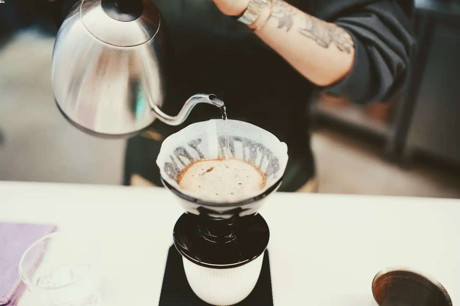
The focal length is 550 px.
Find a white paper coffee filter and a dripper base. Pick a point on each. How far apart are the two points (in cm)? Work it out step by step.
White paper coffee filter: at (215, 148), depth ≈ 54.4 cm
Dripper base: at (221, 240), depth ≈ 52.0 cm
Gap in the image plane ≈ 8.7 cm
Depth gap = 54.4 − 52.0 = 2.4 cm
Straight-line distance = √(gap in the image plane² + depth gap²) = √(8.7² + 2.4²) = 9.0 cm
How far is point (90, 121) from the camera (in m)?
0.548
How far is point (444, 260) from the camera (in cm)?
61.0
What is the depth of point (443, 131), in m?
0.673
